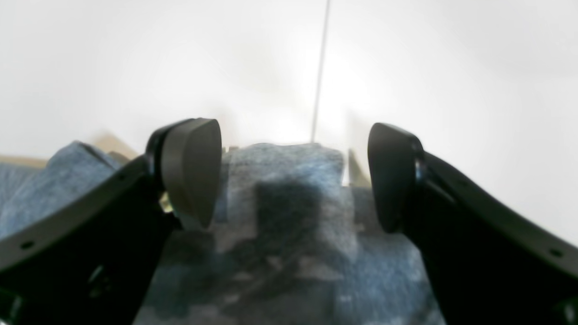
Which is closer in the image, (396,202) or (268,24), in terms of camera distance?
(396,202)

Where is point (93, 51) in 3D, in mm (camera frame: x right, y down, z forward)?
(-121, -69, 158)

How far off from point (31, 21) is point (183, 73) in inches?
4.09

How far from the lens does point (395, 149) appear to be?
0.08m

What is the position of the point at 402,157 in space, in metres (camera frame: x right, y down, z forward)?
(0.036, -0.001, 0.079)

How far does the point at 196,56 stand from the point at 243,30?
0.03 metres

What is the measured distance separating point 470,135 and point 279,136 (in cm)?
11.8

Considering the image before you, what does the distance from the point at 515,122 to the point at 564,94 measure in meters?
0.04

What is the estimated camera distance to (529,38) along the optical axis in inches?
6.02

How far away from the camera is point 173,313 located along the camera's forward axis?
0.474 ft

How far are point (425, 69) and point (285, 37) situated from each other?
0.288ft

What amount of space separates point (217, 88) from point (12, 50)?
0.435 feet

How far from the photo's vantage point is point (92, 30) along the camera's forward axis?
0.16 metres

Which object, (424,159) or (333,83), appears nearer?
(424,159)

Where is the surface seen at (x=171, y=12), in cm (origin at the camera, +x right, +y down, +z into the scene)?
(-7.2, -9.2, 15.6)

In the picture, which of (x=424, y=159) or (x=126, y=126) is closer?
(x=424, y=159)

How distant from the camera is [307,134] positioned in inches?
6.13

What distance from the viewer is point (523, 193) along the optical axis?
15.4cm

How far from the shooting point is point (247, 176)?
129mm

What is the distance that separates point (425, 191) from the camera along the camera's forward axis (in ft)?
0.23

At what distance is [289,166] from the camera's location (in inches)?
5.04
